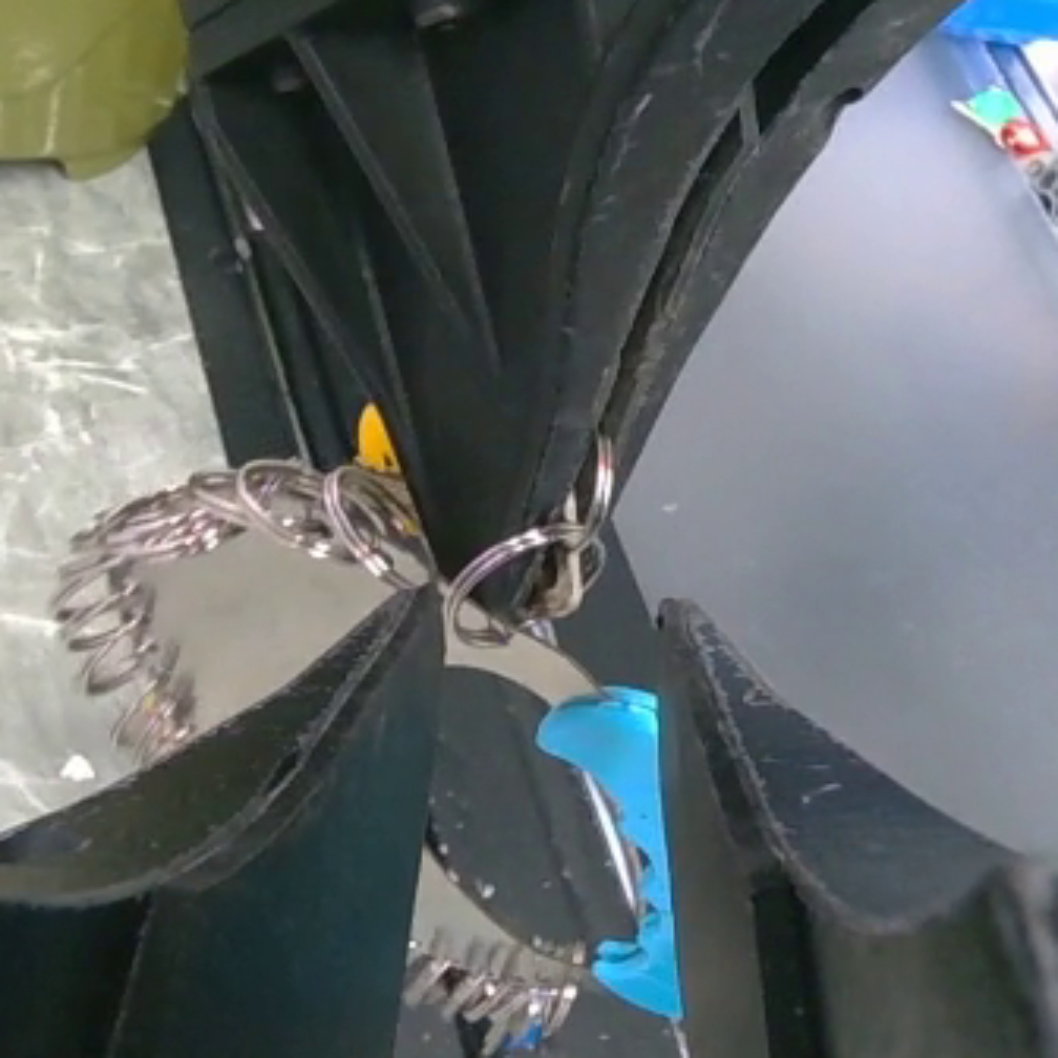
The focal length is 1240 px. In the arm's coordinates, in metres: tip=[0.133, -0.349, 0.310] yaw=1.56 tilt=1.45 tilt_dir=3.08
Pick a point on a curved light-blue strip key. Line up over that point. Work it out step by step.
Curved light-blue strip key: pixel (602, 735)
Spot straight below the gripper: (223, 993)
Gap right in the picture ≈ 0.020 m
Gap up in the picture ≈ -0.001 m
Picture right, in the arm's axes = (cos(yaw), sin(yaw)) = (cos(1.56), sin(1.56)) = (0.011, 1.000)
Picture up, in the arm's axes = (-sin(yaw), cos(yaw)) = (-1.000, 0.011)
Move = gap right · picture right + gap up · picture up = 0.020 · (0.011, 1.000) + (-0.001) · (-1.000, 0.011) = (0.001, 0.020) m
New position = tip + move = (0.133, -0.349) + (0.001, 0.020) = (0.134, -0.329) m
Length of the move = √(0.001² + 0.020²) = 0.02002 m
Lined up before moving (within 0.02 m)? 0.02002 ≥ 0.02, so no
